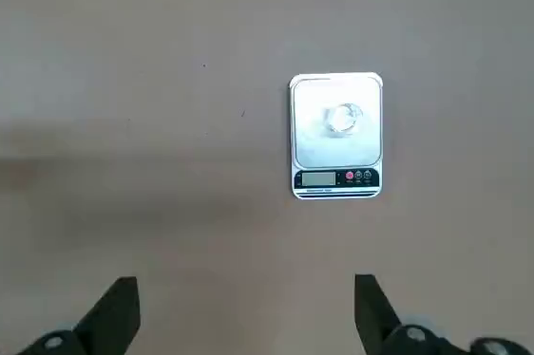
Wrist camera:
(1) Relative to my fingertips, how far to the side is the cup at (342,118)? (in millimeters)
Solution: 120 millimetres to the right, more or less.
(2) What is the forward (approach-axis) distance from the jaw tips to the cup at (342,118)? (in millimeters)
Solution: Around 428 millimetres forward.
(3) Find how much the cup at (342,118) is above or below the end effector axis, per the wrist camera. (in millimeters)
Solution: 53 millimetres up.
